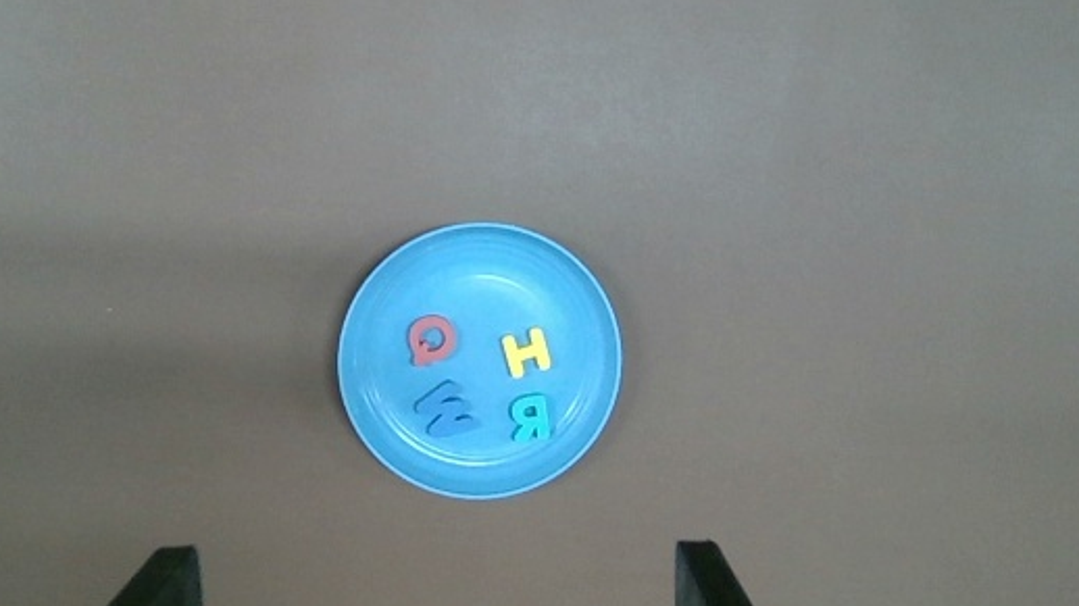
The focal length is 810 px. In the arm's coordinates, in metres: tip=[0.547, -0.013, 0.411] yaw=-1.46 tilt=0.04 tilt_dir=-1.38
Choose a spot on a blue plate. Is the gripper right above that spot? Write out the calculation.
Blue plate: pixel (482, 357)
Going straight down, the gripper lands at: (449, 281)
Error right in the picture ~ 0.022 m
Error up in the picture ~ -0.055 m
Picture right, in the arm's axes = (cos(yaw), sin(yaw)) = (cos(-1.46), sin(-1.46)) = (0.111, -0.994)
Picture up, in the arm's axes = (-sin(yaw), cos(yaw)) = (0.994, 0.111)
Move = error right * picture right + error up * picture up = 0.022 * (0.111, -0.994) + (-0.055) * (0.994, 0.111) = (-0.052, -0.028) m
New position = tip + move = (0.547, -0.013) + (-0.052, -0.028) = (0.495, -0.041) m
Length of the move = sqrt((-0.052)**2 + (-0.028)**2) = 0.059 m
Lined up (within 0.02 m)? 0.059 >= 0.02, so no
